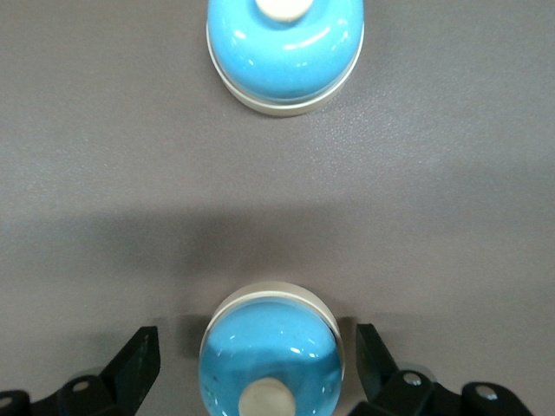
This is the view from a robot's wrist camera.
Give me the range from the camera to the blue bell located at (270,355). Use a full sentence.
The blue bell located at (270,355) sits 11.9 cm from the camera.
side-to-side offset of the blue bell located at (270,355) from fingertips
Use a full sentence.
The lateral shift required before the jaws line up with the blue bell located at (270,355) is 0.7 cm to the right.
